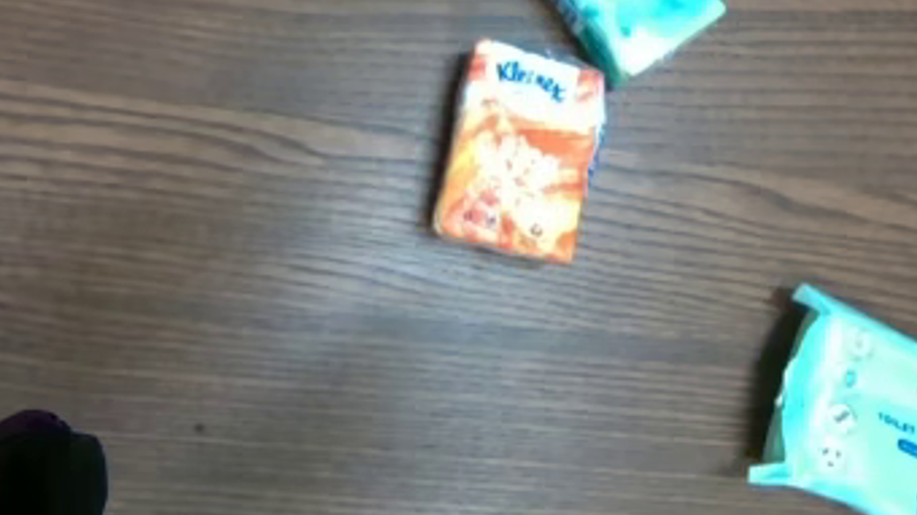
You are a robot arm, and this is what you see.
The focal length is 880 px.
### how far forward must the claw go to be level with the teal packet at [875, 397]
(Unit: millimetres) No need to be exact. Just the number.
197

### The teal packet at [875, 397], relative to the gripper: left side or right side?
right

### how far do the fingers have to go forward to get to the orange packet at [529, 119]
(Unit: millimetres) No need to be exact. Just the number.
222

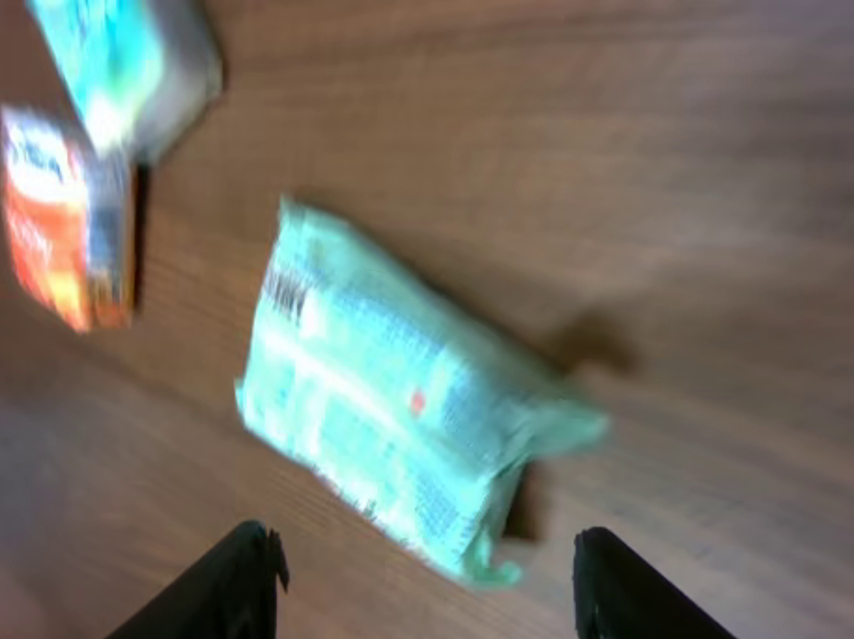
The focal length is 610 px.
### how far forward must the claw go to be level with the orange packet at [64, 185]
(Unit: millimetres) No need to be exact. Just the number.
156

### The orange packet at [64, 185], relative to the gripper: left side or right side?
left

